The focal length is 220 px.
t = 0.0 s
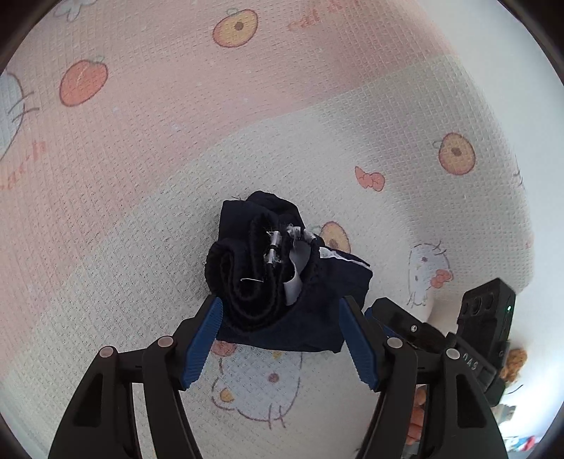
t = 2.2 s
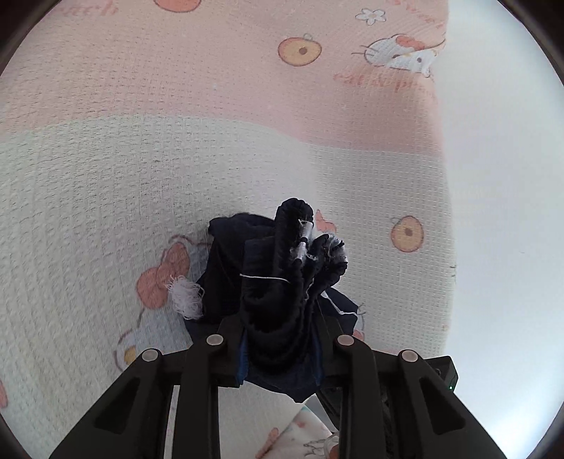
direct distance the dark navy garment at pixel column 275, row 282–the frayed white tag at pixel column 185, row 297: 7cm.
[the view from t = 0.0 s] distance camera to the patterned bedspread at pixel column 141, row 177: 14cm.
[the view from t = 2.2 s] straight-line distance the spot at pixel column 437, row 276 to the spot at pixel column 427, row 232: 7cm.
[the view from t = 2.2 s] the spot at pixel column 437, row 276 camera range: 28cm.
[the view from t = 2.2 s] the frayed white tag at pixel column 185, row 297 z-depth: 13cm.
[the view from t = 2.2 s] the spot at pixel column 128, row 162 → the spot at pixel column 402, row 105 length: 38cm.
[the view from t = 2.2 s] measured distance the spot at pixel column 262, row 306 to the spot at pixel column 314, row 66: 36cm.
